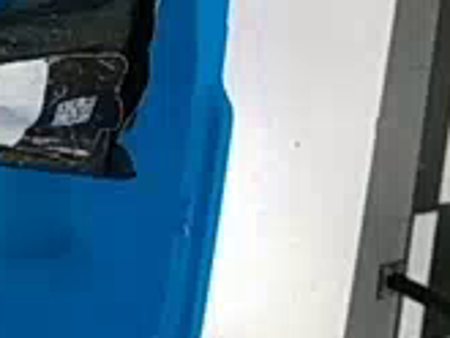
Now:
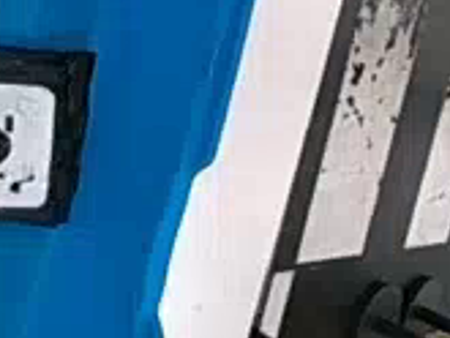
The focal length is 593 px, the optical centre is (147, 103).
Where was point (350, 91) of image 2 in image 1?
out of view
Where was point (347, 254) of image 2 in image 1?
out of view
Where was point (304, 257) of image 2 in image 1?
[447, 196]
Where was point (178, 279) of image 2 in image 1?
[265, 105]
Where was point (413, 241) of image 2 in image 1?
out of view
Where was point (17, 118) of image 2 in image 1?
out of view
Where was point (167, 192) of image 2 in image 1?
out of view
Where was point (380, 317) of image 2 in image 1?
out of view
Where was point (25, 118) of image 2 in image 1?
out of view
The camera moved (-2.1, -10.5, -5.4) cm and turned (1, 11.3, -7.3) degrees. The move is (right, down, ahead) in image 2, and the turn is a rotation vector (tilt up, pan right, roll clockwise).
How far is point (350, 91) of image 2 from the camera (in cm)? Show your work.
Same point in image 1: out of view, so can't triangulate
Depth by eye ≈ 185.7 cm
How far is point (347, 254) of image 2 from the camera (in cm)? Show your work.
Same point in image 1: out of view, so can't triangulate
Depth by eye ≈ 208.4 cm
